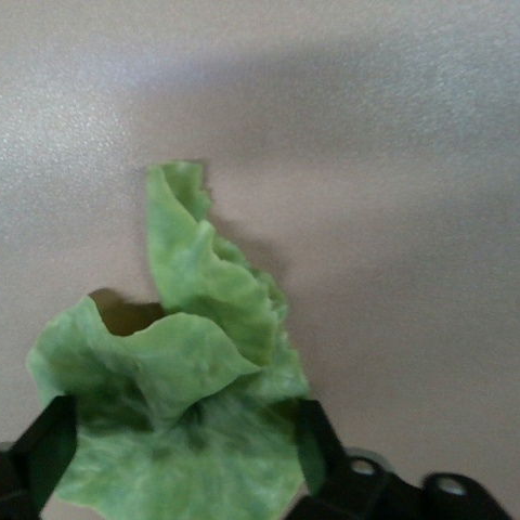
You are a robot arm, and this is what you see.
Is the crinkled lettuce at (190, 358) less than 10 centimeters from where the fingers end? yep
